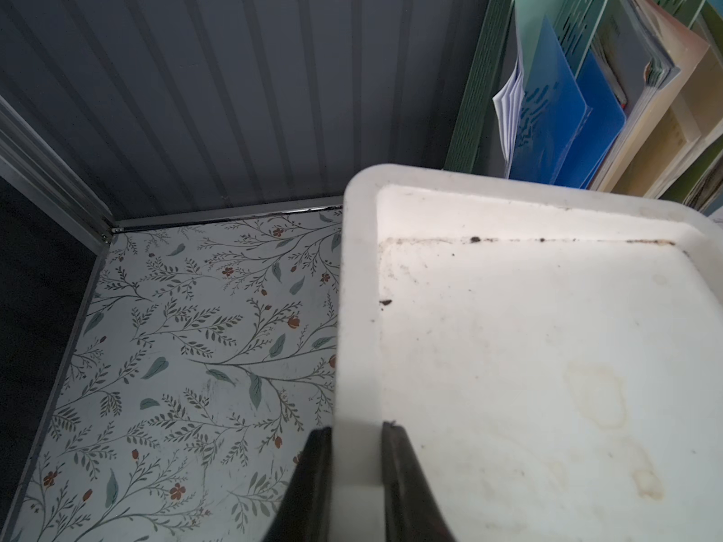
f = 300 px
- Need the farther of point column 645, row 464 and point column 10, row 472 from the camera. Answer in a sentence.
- The more distant is point column 10, row 472.
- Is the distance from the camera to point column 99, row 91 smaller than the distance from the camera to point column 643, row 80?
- Nope.
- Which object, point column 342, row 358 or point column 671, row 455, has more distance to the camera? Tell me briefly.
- Point column 671, row 455.
